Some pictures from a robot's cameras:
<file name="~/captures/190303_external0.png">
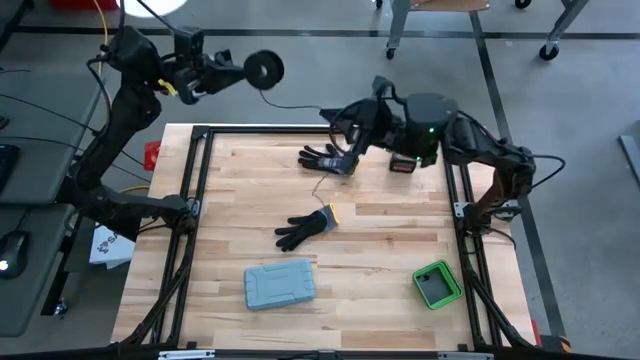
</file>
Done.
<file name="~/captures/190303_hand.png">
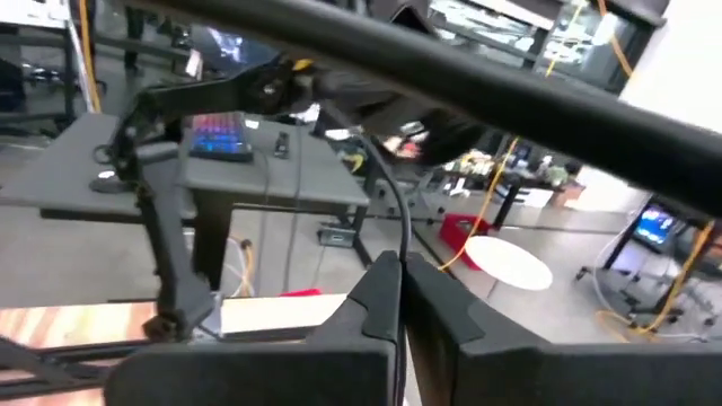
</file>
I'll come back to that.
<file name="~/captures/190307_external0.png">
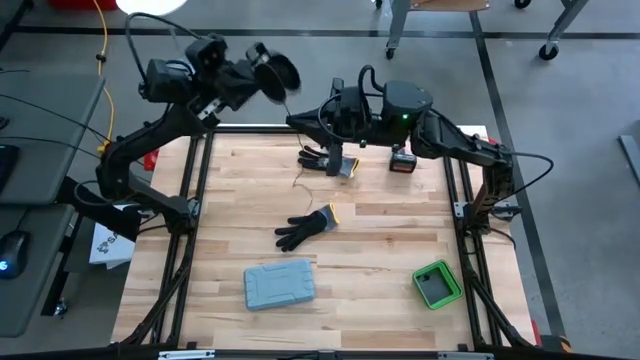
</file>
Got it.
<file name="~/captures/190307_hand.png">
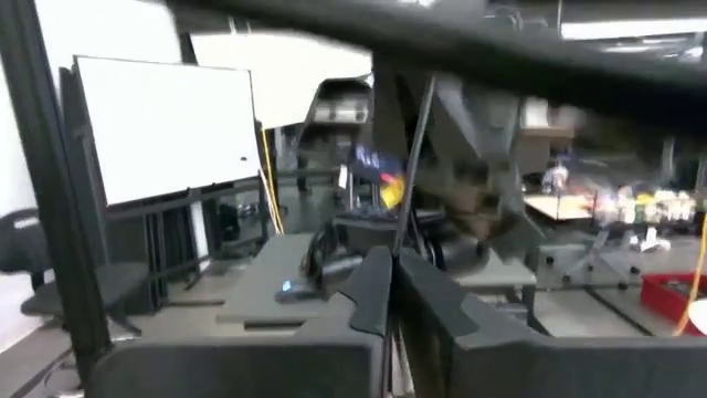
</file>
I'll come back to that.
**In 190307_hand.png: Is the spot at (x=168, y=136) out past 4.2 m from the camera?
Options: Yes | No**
No

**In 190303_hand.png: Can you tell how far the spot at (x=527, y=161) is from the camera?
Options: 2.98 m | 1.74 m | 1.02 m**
2.98 m

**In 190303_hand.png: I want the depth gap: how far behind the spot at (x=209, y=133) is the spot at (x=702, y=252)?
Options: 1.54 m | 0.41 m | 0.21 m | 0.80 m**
1.54 m

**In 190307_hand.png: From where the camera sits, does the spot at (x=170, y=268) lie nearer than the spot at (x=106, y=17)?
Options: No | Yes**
No

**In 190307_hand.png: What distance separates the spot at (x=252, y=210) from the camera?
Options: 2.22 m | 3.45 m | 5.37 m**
3.45 m

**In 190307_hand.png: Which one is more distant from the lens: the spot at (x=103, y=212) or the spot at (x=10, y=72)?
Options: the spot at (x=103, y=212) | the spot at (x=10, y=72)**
the spot at (x=103, y=212)

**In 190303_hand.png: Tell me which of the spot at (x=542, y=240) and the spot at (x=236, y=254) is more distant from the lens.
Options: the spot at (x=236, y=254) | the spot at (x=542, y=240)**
the spot at (x=542, y=240)

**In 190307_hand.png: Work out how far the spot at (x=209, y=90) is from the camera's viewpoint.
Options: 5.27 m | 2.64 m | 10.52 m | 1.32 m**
2.64 m

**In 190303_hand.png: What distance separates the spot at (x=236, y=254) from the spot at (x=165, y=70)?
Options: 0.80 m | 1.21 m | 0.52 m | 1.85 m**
1.85 m

